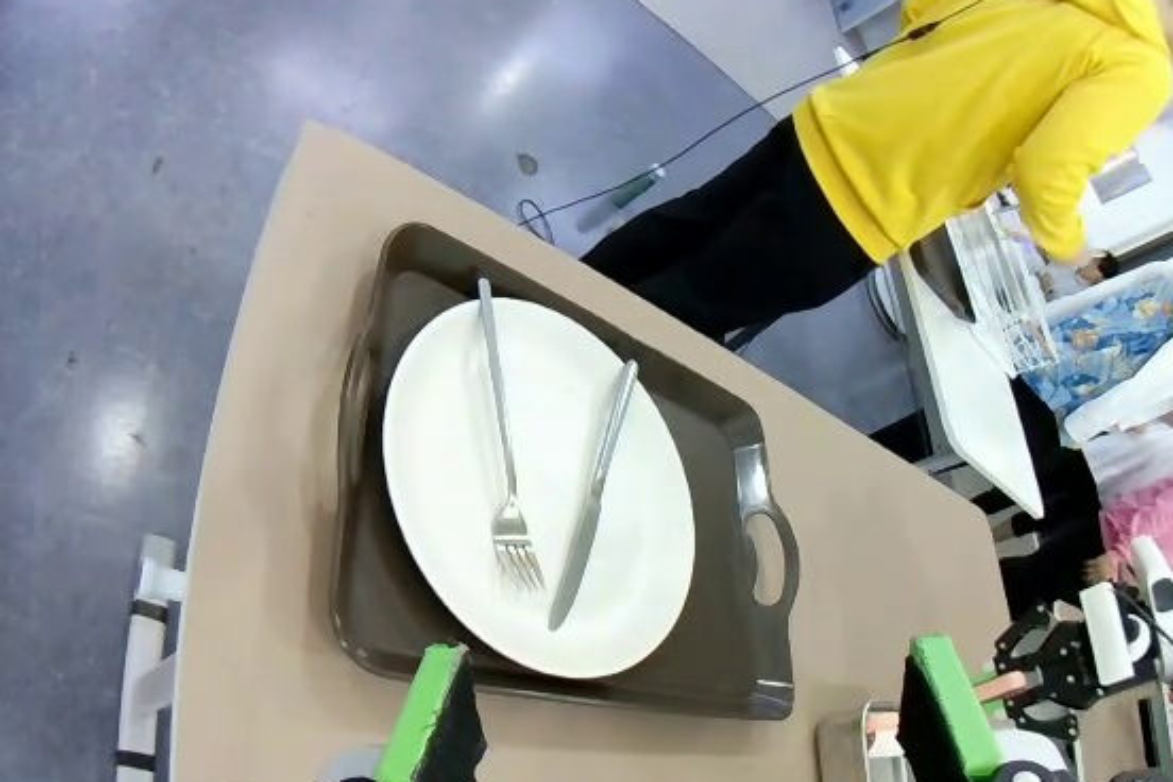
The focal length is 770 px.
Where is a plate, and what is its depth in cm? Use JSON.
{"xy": [436, 438], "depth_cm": 43.4}
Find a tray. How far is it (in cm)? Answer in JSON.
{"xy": [428, 268], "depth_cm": 48.3}
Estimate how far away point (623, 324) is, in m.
0.638
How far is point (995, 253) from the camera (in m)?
1.921
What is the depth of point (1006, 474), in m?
1.491
